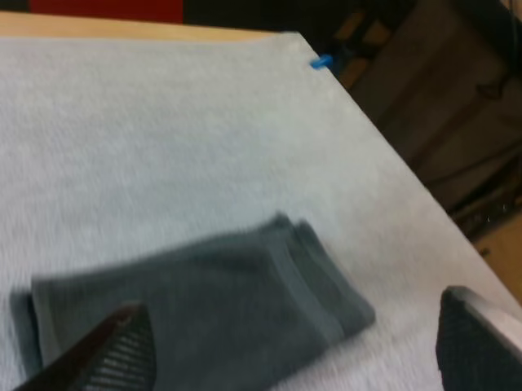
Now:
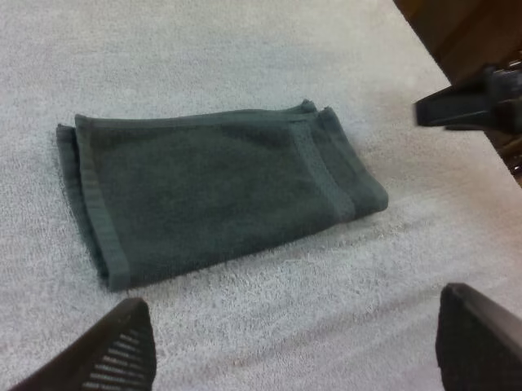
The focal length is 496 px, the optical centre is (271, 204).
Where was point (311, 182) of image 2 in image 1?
[294, 307]
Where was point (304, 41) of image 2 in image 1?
[268, 146]
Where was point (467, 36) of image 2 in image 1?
[410, 107]
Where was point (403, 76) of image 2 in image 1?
[367, 171]
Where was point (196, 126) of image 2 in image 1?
[167, 261]
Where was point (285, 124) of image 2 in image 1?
[259, 242]
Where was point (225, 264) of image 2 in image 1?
out of view
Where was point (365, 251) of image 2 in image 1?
[358, 375]
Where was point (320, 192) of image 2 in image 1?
[304, 317]
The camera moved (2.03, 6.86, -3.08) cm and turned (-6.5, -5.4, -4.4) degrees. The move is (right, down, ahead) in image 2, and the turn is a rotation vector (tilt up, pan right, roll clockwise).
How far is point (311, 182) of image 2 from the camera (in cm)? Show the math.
Match in image 1: (294, 307)
Lens distortion: small
Corrected for the turn = (294, 307) rotated by (6.5, 5.4, 4.4) degrees = (335, 253)
Disparity in y = 253 - 182 = 71 px
Pixels from centre = 253 - 204 = 49 px
Depth = (focal length · move down - pixels from centre · move ahead) / disparity = (496 · 6.86 - 49 · (-3.08)) / 71 = (3402.56 - (-150.92)) / 71 = 3553.48 / 71 = 50.0 cm
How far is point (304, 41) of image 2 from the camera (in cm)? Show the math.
Match in image 1: (268, 146)
Lens distortion: small
Corrected for the turn = (268, 146) rotated by (6.5, 5.4, 4.4) degrees = (322, 89)
Disparity in y = 89 - 41 = 48 px
Pixels from centre = 89 - 204 = -115 px
Depth = (focal length · move down - pixels from centre · move ahead) / disparity = (496 · 6.86 - (-115) · (-3.08)) / 48 = (3402.56 - 354.2) / 48 = 3048.36 / 48 = 63.5 cm
